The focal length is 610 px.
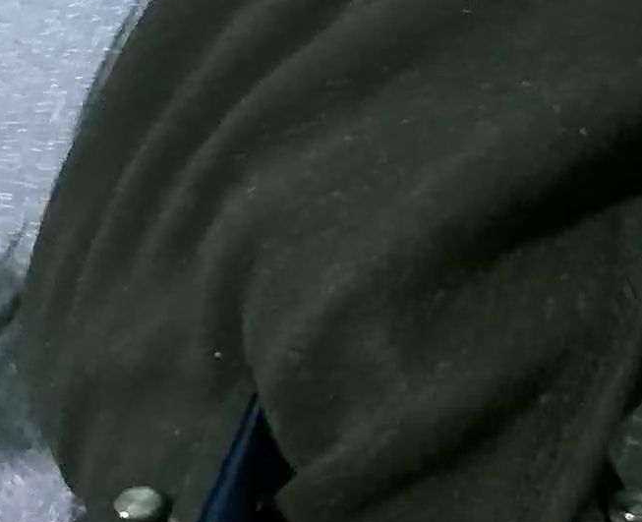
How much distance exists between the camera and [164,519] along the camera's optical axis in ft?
0.286

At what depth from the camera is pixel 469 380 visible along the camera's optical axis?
91 mm

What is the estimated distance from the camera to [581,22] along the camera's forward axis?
99 mm

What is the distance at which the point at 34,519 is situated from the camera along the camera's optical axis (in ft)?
0.832

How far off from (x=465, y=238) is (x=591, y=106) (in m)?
0.031

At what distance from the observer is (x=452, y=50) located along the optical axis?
11.4 centimetres

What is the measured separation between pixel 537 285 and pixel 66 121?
0.316 m

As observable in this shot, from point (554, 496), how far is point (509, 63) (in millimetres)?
76

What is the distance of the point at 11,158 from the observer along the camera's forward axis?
36.6 centimetres

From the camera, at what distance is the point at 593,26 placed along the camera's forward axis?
9.8cm

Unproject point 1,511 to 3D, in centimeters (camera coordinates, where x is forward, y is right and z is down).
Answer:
(27.2, -17.3, 13.3)

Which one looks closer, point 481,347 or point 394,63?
point 481,347

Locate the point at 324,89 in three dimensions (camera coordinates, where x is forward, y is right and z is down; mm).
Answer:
(128, 0, -37)

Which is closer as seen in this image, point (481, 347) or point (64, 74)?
point (481, 347)

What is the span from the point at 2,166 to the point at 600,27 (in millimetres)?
386

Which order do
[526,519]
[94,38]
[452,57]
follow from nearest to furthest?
[526,519] < [452,57] < [94,38]

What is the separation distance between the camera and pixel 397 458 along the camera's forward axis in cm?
9.3
